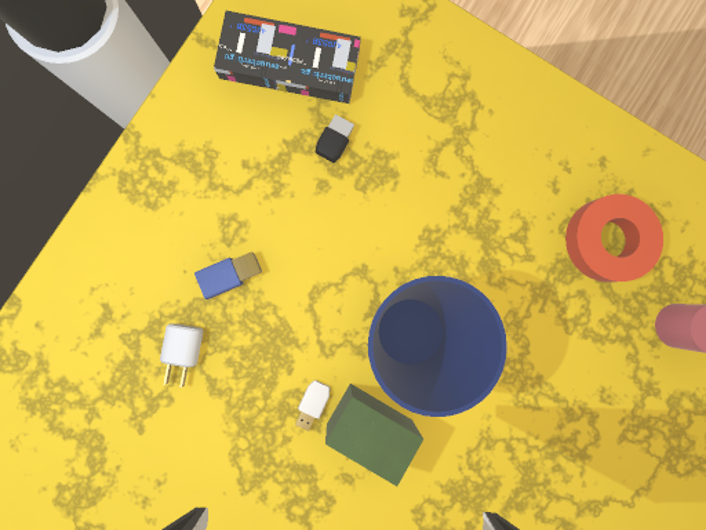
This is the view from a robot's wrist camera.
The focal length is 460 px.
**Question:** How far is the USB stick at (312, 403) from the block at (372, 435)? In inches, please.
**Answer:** 2.5 inches

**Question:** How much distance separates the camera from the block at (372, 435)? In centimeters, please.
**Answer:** 32.4 centimeters

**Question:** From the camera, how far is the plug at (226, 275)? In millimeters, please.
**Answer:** 364 millimeters

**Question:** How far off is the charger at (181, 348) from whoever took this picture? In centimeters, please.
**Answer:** 35.5 centimeters

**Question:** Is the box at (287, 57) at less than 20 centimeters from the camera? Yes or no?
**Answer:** no

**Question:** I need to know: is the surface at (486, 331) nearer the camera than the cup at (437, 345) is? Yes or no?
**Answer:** yes

